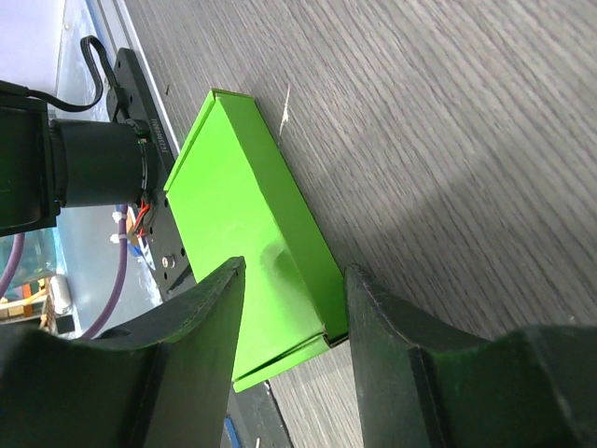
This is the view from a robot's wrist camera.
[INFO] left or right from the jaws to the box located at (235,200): left
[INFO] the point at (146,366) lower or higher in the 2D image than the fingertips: lower
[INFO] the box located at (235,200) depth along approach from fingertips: 0.04 meters
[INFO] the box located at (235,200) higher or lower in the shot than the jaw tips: higher
